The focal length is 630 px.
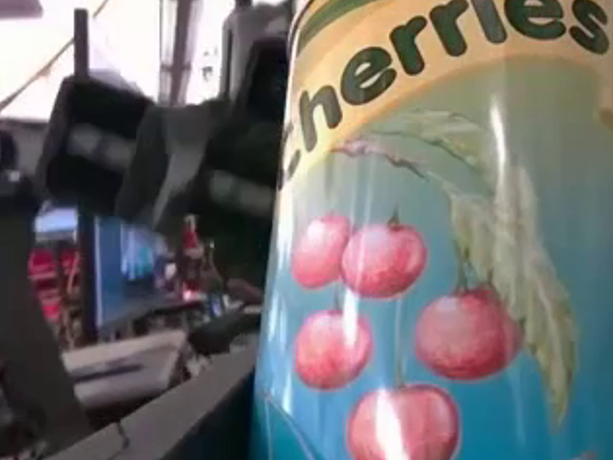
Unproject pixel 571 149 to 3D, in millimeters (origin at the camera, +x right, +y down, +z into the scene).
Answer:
(33, -10, 75)

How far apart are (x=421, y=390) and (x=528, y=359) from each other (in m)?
0.012

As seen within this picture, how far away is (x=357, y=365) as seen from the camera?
2.77 inches

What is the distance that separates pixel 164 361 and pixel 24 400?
546 millimetres

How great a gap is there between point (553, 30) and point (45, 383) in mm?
555

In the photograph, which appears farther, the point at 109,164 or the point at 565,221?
the point at 109,164

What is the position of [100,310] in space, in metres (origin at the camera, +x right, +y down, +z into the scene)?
(-0.256, 0.104, 0.843)

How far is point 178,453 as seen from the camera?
0.071 meters

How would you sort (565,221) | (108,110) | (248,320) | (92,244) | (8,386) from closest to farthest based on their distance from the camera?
(565,221)
(108,110)
(8,386)
(92,244)
(248,320)

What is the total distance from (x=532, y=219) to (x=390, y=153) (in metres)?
0.019

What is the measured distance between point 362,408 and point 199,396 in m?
0.026

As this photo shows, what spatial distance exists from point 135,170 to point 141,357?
35.93 inches

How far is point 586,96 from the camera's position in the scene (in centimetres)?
7.8

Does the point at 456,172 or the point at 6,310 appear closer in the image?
the point at 456,172

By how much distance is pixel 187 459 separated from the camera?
73 mm

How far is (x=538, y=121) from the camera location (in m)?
0.076

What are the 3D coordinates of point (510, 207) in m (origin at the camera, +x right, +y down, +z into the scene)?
(0.024, -0.003, 0.072)

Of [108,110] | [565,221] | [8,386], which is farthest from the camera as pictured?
[8,386]

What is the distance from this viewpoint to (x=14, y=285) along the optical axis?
559mm

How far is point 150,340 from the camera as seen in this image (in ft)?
4.301

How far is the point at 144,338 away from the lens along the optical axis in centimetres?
134.9

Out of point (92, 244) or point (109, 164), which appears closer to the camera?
point (109, 164)

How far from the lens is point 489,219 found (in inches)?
2.81
